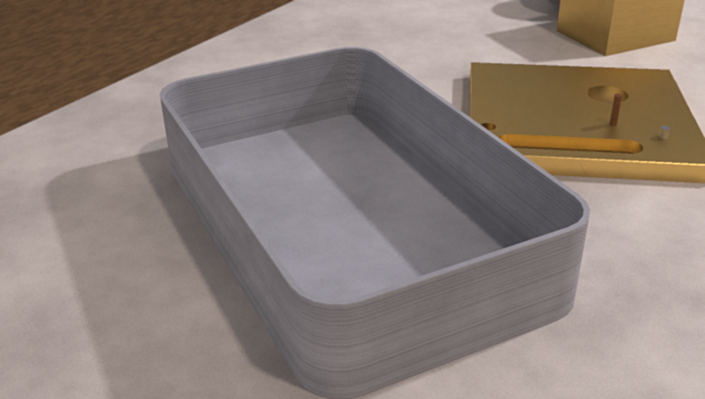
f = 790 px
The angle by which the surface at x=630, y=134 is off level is 0 deg.
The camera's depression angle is 33 deg.
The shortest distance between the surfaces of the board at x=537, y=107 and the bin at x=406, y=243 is 0.7 inches.
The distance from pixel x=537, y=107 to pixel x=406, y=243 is 6.8 inches.
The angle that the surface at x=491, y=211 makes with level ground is 90 deg.
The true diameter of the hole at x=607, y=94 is 1.1 inches.
